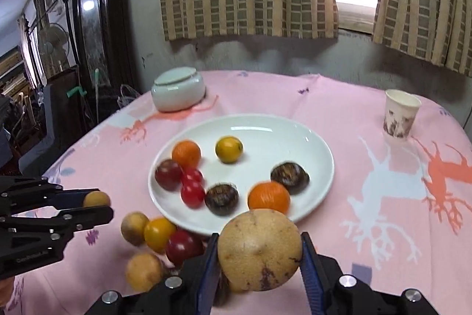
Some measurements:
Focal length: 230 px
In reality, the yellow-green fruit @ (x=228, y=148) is 41 millimeters wide.
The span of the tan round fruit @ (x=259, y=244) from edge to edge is 39 millimeters.
